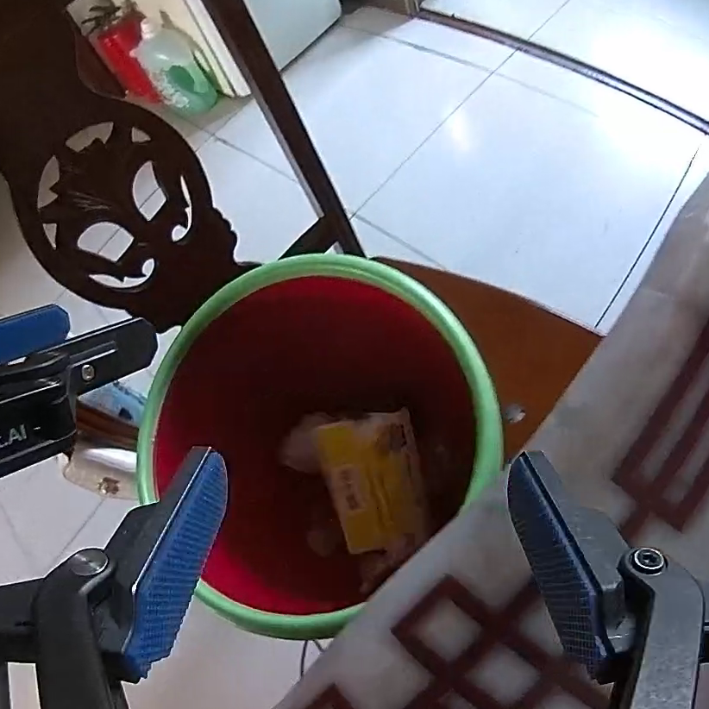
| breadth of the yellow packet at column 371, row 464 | 7.6 centimetres |
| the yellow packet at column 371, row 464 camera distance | 42.6 centimetres |
